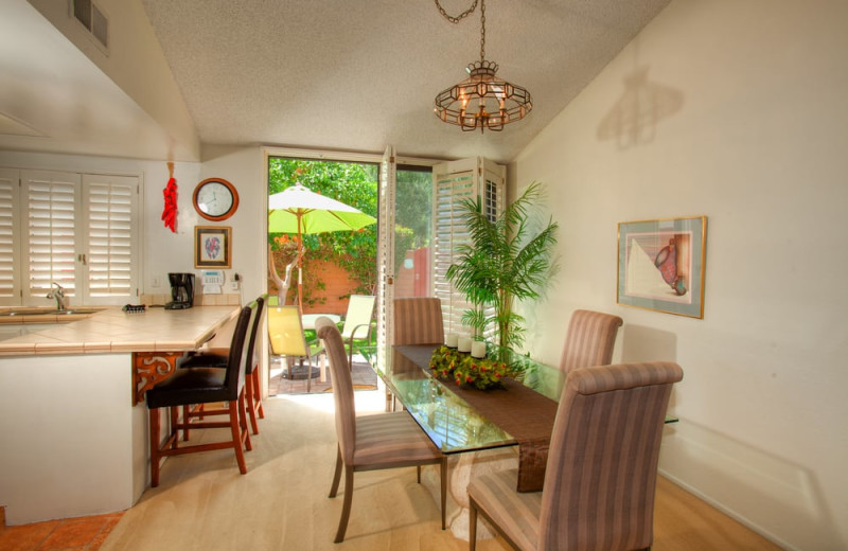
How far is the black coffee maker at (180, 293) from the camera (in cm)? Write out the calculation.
Edge pixels: (180, 272), (180, 309)
True size ~ 30.1 cm
Size in the image = 309 - 272 = 37 px
Focal length ~ 460 px
Distance from the camera = focal length * true size / size in the image = 460 * 30.1 / 37 = 374.2 cm
